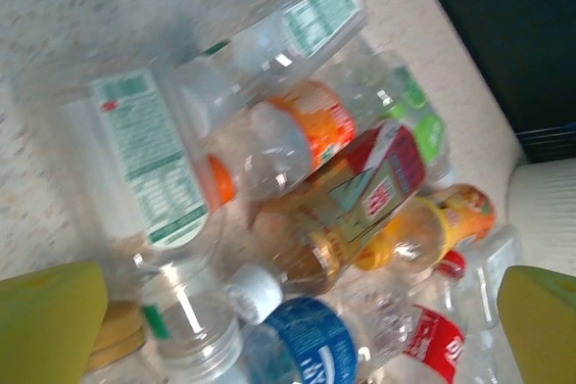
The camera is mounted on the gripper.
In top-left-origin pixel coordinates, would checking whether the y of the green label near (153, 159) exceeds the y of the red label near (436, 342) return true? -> no
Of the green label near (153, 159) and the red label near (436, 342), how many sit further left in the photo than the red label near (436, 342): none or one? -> one
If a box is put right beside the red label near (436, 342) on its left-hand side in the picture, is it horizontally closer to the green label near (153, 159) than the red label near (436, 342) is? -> yes
